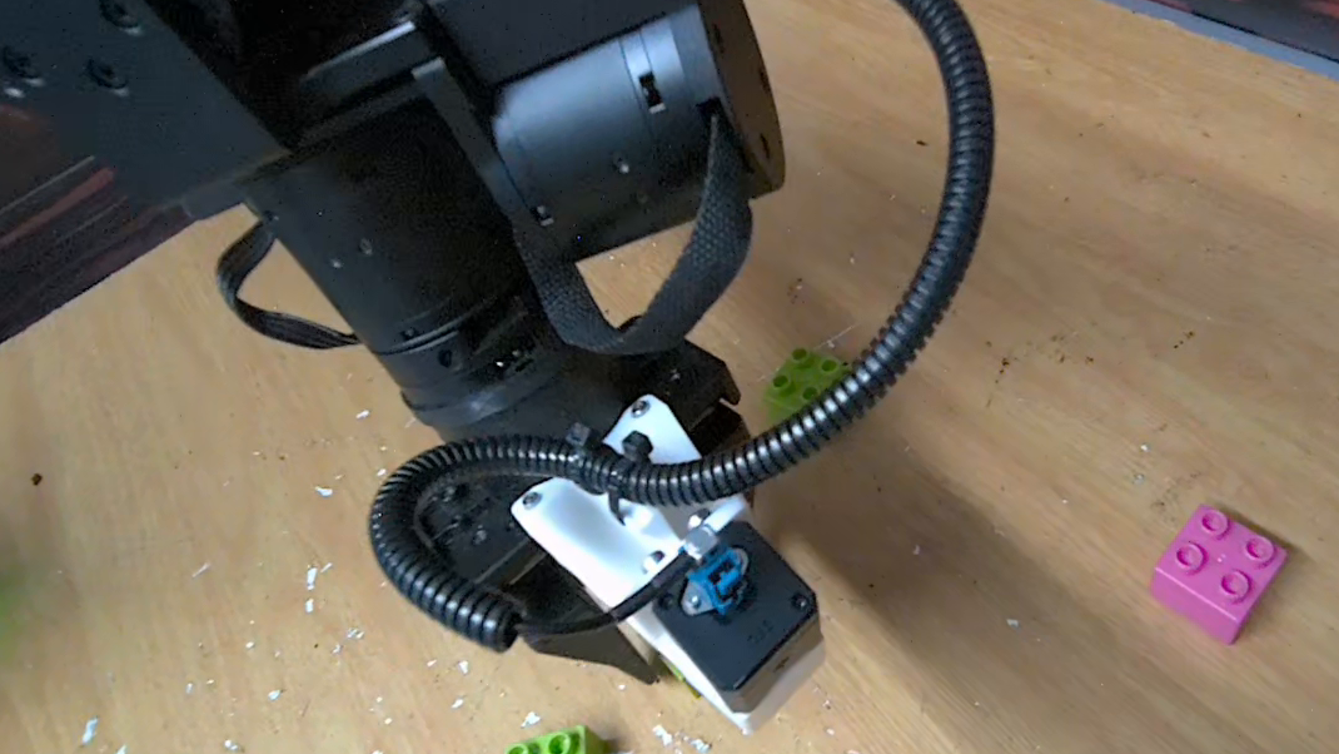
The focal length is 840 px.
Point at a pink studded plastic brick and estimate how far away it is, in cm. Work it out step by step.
Pixel: (1216, 571)
Endpoints: (1186, 616), (1244, 527)
Size in pixels = √((1244 − 1186)² + (616 − 527)²) = 106 px
Actual size ≈ 3.5 cm
Depth = focal length × actual size ÷ size in pixels = 840 × 3.5 ÷ 106 = 27.7 cm
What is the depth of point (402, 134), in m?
0.182
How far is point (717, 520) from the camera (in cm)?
21.9
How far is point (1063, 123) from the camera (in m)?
0.462
